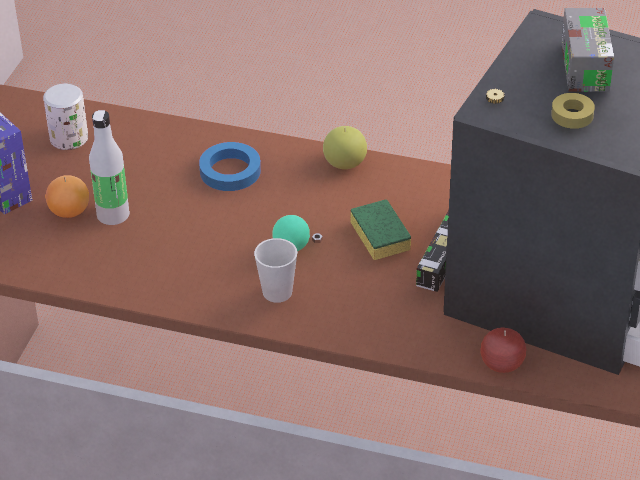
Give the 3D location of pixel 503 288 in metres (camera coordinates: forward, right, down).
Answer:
(2.835, 0.304, 0.080)

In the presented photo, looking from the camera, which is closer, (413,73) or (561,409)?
(561,409)

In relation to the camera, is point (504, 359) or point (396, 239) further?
point (396, 239)

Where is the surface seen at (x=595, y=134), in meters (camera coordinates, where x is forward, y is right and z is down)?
(2.624, 0.423, -0.162)

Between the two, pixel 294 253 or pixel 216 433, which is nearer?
pixel 216 433

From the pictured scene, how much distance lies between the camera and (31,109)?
11.080 feet

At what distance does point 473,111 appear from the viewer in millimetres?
2669

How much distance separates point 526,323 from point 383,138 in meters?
1.608

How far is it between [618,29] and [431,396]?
58.20 inches

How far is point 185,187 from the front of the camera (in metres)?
3.199

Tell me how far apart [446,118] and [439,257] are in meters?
1.526

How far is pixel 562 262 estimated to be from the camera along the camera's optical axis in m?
2.735

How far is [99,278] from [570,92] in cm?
90.0

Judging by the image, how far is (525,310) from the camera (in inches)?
111.94

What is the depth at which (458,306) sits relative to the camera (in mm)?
2914

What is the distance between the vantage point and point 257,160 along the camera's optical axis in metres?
3.216

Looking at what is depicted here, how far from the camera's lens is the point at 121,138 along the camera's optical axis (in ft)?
10.851
